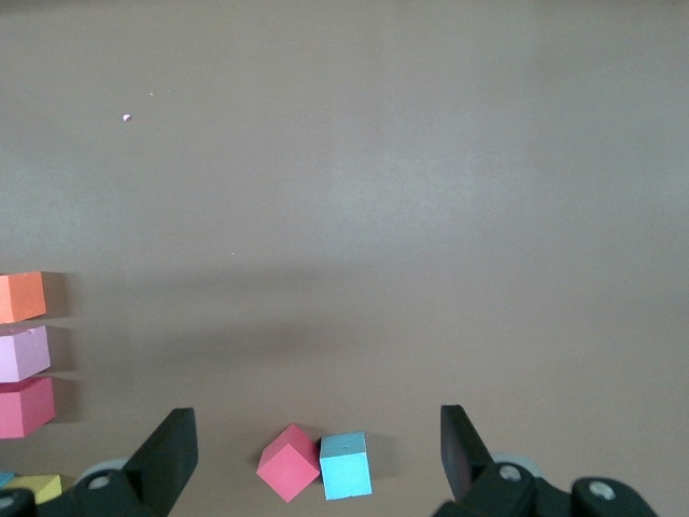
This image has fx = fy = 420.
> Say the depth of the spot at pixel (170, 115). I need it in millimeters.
Around 557 mm.
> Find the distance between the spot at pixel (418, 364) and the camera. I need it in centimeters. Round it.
That's 59 cm.
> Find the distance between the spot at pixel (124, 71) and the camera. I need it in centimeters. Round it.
55 cm from the camera.
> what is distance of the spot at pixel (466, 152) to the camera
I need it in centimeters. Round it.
Somewhere near 57 cm.
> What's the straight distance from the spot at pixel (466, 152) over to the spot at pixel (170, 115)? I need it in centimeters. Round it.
Somewhere around 40 cm.
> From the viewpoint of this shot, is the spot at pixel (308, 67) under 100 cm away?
Yes.
